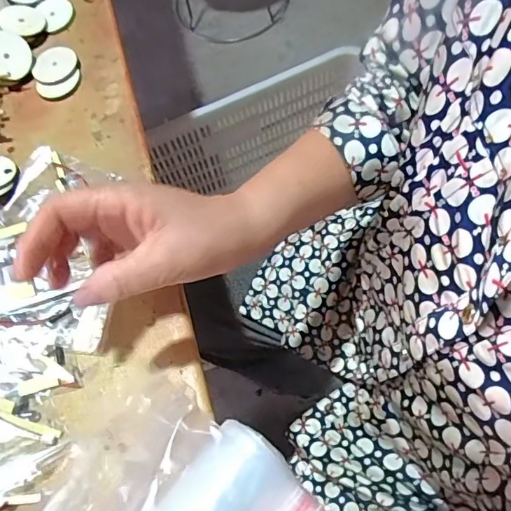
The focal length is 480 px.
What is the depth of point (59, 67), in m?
0.453
